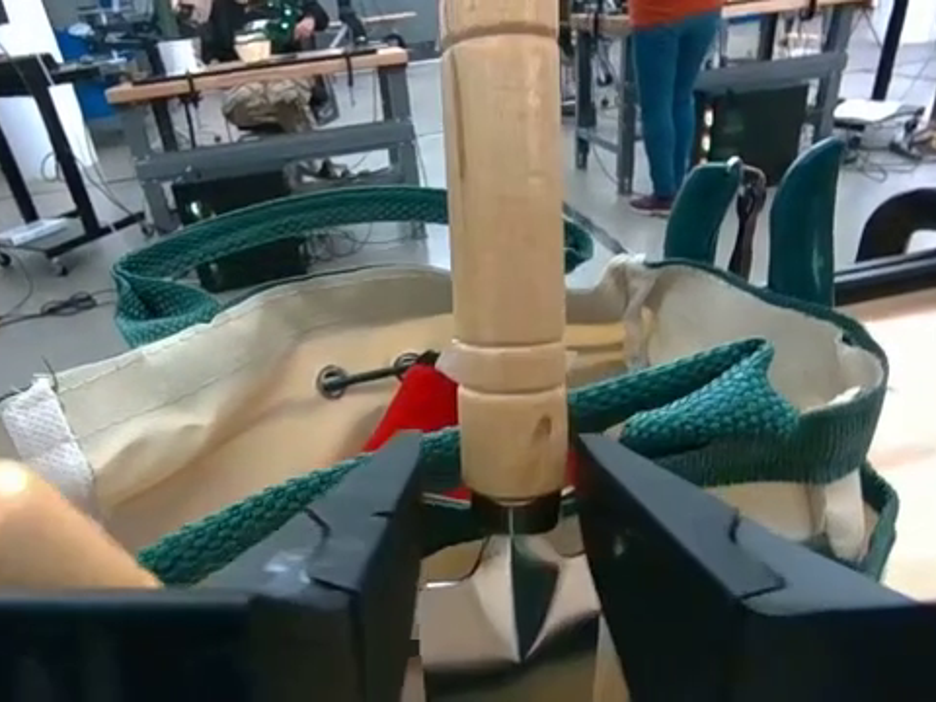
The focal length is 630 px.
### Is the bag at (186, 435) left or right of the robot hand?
left

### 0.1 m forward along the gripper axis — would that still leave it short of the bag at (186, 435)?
no

